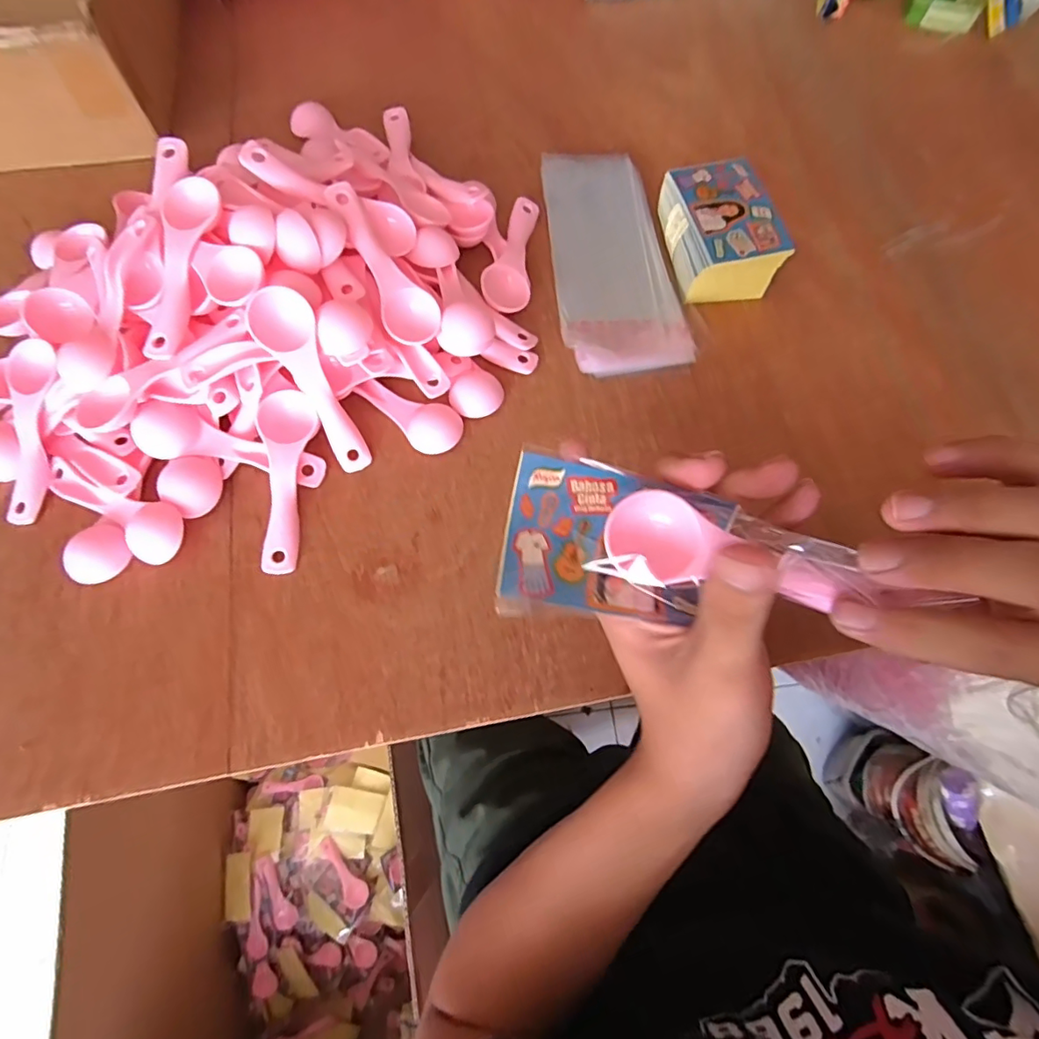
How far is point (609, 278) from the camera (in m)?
0.407
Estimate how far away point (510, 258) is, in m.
0.396
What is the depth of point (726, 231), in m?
0.380
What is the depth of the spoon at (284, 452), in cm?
33.8
